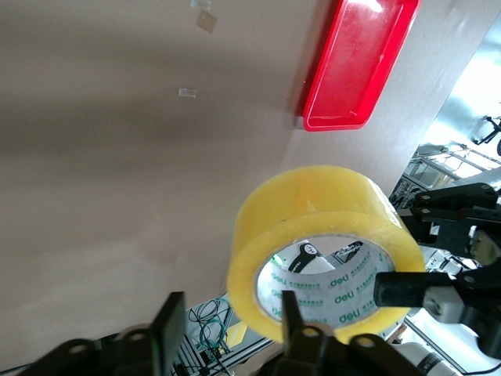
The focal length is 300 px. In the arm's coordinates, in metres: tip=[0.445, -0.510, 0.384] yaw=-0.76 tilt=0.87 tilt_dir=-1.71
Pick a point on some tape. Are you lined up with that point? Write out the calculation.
Tape: at (329, 205)
Spot straight below the gripper: (74, 75)
Offset right in the picture ≈ 0.096 m
Offset up in the picture ≈ 0.001 m
Picture right, in the arm's axes = (cos(yaw), sin(yaw)) = (cos(-0.76), sin(-0.76)) = (0.725, -0.689)
Picture up, in the arm's axes = (-sin(yaw), cos(yaw)) = (0.689, 0.725)
Move = offset right × picture right + offset up × picture up = 0.096 × (0.725, -0.689) + 0.001 × (0.689, 0.725) = (0.070, -0.065) m
New position = tip + move = (0.445, -0.510) + (0.070, -0.065) = (0.515, -0.575) m
Distance to move = √(0.070² + (-0.065)²) = 0.096 m
Lined up (within 0.02 m)? 0.096 ≥ 0.02, so no
